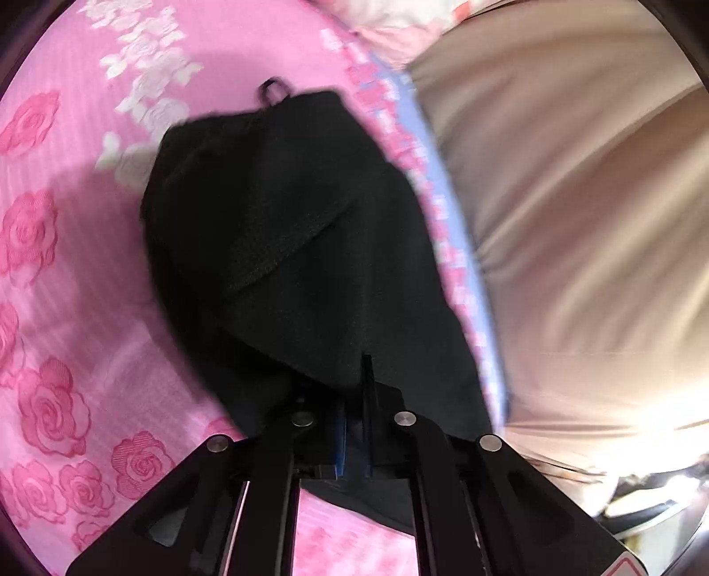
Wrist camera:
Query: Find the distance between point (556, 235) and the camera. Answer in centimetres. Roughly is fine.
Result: 36 cm
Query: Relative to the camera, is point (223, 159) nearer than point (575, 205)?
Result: Yes
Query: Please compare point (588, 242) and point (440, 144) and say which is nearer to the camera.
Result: Point (588, 242)
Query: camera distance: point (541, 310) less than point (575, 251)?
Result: No
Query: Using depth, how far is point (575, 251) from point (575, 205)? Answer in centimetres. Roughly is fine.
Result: 8 cm
